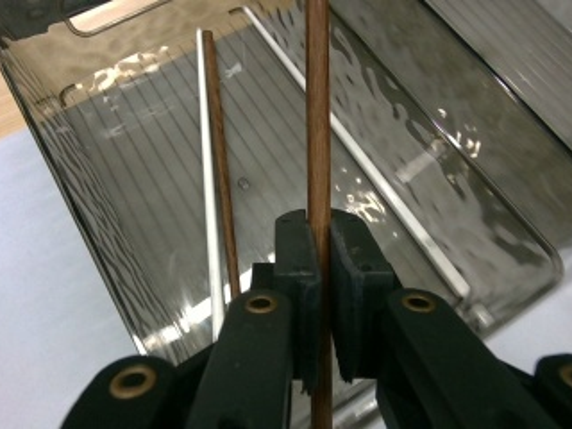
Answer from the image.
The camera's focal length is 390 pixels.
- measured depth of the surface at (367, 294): 75 mm
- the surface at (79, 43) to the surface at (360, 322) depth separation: 181 mm
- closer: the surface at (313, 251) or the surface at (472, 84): The surface at (313, 251)
